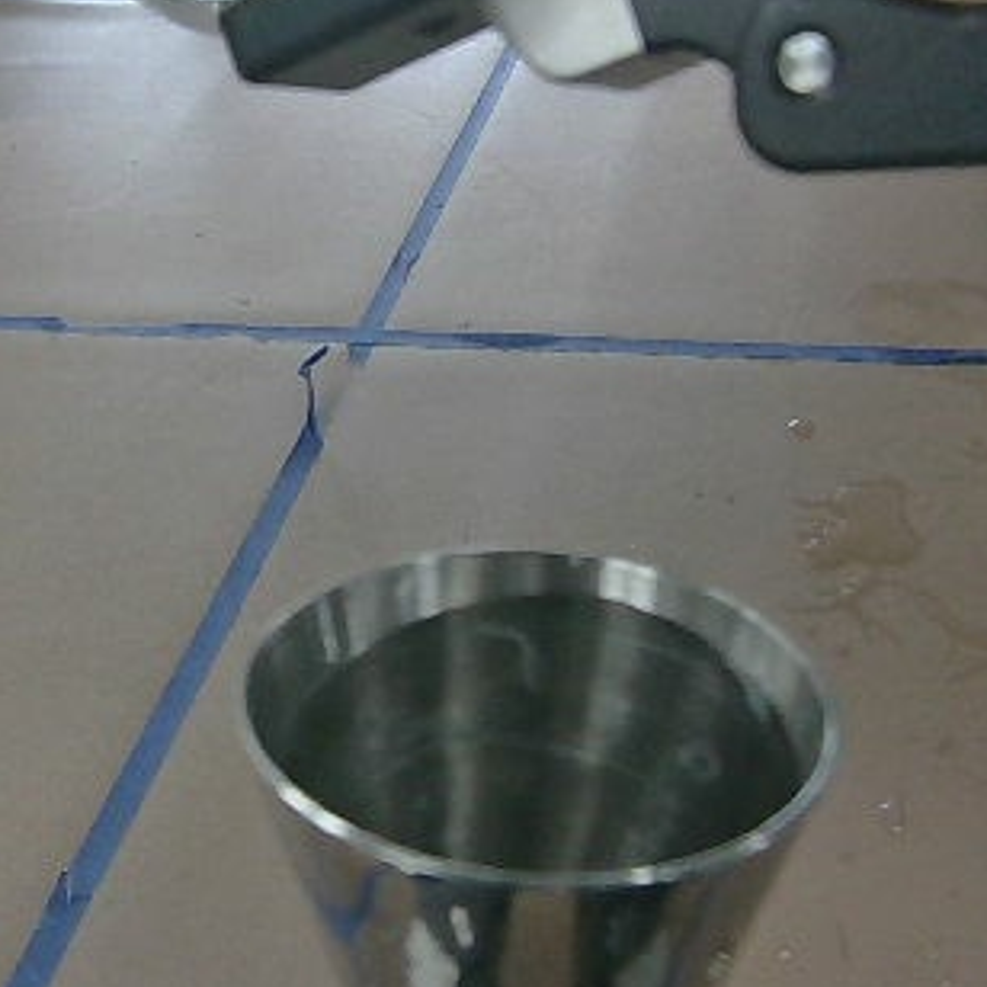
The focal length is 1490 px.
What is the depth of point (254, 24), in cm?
15.8
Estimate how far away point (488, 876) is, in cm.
10.1
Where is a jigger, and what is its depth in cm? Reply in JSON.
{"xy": [546, 767], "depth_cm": 14.0}
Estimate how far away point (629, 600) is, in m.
0.14
